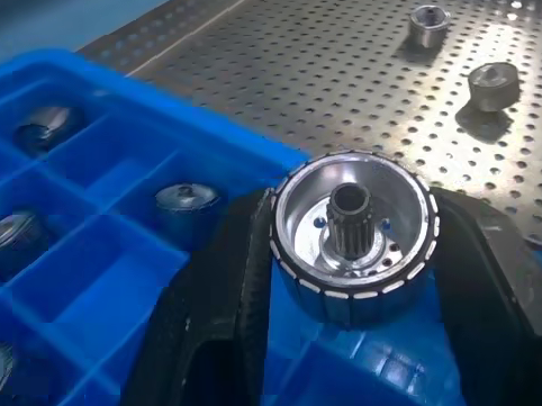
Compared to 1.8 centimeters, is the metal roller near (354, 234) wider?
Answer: Yes.
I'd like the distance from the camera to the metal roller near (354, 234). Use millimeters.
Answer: 90
